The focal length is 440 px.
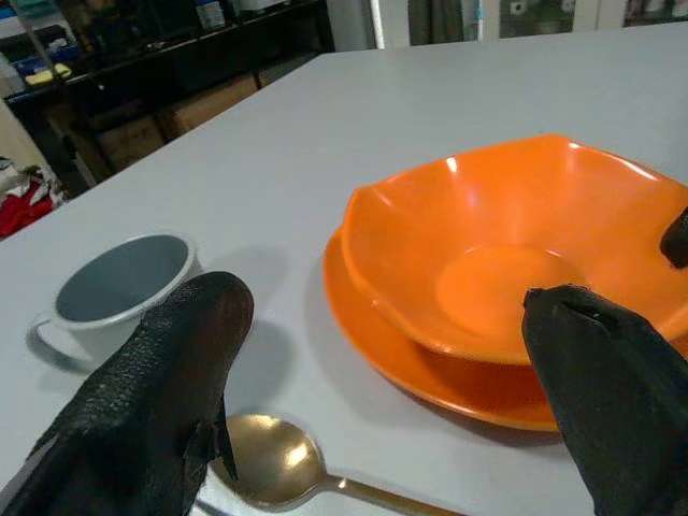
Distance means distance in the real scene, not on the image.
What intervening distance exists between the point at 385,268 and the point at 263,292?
0.366 ft

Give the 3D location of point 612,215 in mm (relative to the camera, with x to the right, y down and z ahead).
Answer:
(161, -27, 270)

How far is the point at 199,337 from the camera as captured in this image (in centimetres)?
7.3

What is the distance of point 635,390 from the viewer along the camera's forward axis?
0.220 feet

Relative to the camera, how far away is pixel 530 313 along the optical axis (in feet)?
0.320

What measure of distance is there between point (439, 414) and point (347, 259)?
93mm

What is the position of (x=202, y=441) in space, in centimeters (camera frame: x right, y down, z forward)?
(-2.4, 3.0, 7.1)

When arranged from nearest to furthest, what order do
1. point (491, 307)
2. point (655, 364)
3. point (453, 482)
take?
point (655, 364)
point (453, 482)
point (491, 307)

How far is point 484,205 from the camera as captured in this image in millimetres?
310

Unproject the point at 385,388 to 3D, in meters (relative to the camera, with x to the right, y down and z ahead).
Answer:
(0.020, 0.071, 0.245)

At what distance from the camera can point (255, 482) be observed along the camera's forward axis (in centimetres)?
20.8

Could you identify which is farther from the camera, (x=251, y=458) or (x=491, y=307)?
(x=491, y=307)

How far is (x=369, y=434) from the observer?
225 mm

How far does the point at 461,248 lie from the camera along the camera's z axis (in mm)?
311

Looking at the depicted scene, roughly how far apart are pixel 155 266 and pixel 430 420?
0.641 feet

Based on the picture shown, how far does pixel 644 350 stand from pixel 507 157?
0.841ft

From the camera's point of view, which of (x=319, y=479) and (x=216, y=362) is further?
(x=319, y=479)

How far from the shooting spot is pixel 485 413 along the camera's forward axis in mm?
198

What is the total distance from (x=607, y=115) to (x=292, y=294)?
1.224 feet

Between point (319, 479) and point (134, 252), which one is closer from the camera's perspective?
point (319, 479)

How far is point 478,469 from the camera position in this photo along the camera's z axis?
20.0 cm

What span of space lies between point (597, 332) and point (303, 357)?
217 mm

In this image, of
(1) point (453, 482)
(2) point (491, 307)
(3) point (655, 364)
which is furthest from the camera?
(2) point (491, 307)
